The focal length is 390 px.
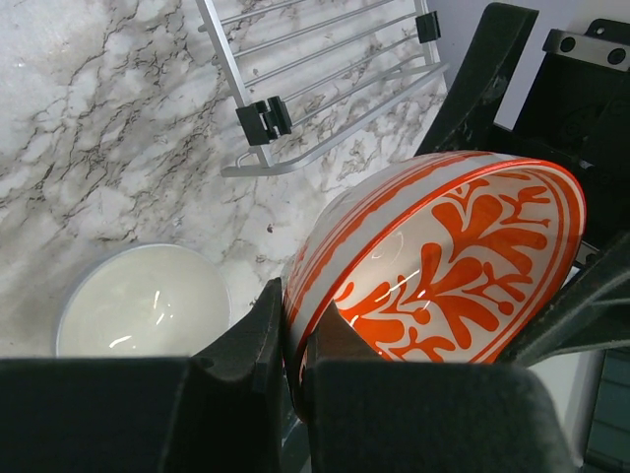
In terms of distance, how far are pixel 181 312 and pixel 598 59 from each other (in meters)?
0.330

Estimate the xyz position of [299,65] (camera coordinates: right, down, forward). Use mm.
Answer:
(-20, -189, 413)

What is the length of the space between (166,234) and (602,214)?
11.70 inches

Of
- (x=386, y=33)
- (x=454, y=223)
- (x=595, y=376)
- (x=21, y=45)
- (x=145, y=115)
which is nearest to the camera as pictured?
(x=454, y=223)

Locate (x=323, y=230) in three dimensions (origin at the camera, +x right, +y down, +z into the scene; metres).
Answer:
(0.002, -0.003, 0.115)

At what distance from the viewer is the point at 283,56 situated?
1.296 ft

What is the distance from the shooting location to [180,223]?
1.092 feet

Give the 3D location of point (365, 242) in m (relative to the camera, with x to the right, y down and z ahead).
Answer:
(0.012, 0.000, 0.097)

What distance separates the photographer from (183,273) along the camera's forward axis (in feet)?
1.005

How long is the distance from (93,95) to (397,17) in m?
0.435

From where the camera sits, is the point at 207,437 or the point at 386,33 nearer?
the point at 207,437

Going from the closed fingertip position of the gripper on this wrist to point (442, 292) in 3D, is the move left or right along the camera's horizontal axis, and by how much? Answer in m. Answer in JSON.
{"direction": "right", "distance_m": 0.062}

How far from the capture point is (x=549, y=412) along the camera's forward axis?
3.2cm

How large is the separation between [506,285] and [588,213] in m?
0.054

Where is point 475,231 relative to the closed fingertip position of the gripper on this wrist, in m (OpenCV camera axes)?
(0.073, -0.023, 0.012)

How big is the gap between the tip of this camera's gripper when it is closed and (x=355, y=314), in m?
0.032

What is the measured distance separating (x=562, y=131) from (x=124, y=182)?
0.287 m

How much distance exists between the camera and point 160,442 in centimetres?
3.1

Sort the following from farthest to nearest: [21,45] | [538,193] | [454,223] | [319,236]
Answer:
[21,45] → [454,223] → [538,193] → [319,236]

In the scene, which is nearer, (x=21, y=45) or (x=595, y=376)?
(x=21, y=45)

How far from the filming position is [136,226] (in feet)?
0.998

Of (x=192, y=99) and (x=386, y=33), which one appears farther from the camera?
(x=386, y=33)

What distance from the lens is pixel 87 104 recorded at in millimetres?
269

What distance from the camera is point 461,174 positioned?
0.325 feet

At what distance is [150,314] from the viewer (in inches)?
12.60

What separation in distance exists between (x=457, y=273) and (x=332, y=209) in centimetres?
7.7

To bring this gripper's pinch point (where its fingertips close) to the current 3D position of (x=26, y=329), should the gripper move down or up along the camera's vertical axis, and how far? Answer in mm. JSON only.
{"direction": "down", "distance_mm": 41}
